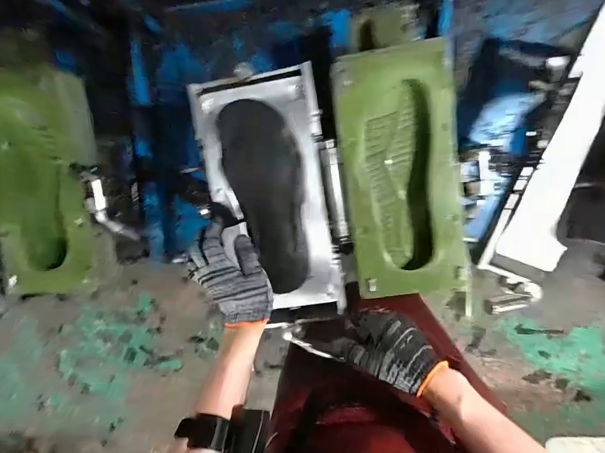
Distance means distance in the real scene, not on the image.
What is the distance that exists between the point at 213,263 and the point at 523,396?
1562 millimetres

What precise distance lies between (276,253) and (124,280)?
112.5cm

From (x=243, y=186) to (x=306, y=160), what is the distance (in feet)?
0.355

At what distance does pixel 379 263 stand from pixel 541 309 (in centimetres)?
123.6

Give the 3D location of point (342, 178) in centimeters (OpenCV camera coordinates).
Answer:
(6.3, -7.4, 51.9)

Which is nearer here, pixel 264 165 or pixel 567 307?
pixel 264 165

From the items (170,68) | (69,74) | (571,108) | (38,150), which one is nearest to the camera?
(571,108)

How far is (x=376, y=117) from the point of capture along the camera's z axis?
51.5 cm

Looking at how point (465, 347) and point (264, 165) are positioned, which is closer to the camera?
point (264, 165)

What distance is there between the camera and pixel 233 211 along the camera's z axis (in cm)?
53.9

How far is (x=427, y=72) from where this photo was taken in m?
0.498

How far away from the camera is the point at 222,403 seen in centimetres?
41.5

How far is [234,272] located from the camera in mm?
462

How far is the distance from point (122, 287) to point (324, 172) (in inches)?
48.57

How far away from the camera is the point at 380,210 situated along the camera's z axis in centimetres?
54.1

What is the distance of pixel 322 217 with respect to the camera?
0.523 metres

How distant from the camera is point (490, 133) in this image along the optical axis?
0.638 metres

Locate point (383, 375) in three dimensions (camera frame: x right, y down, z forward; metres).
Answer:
(0.105, 0.193, 0.429)

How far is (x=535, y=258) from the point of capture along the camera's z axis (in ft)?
1.658

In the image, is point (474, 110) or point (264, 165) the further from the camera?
point (474, 110)

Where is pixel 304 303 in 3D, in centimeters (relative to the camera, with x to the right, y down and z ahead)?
(0.4, 12.5, 54.1)

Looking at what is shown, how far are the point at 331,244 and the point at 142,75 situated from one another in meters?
0.522

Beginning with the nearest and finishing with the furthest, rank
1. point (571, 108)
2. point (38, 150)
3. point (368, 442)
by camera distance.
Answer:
point (368, 442) < point (571, 108) < point (38, 150)
